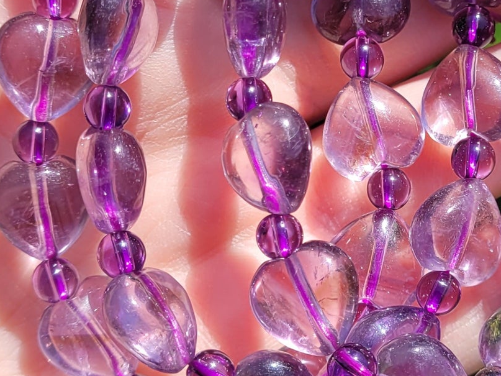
How wide do my fingers need to spread to hold the purple gemstone bead @ (306, 298) (centimeters)?
Answer:
approximately 1.4 cm
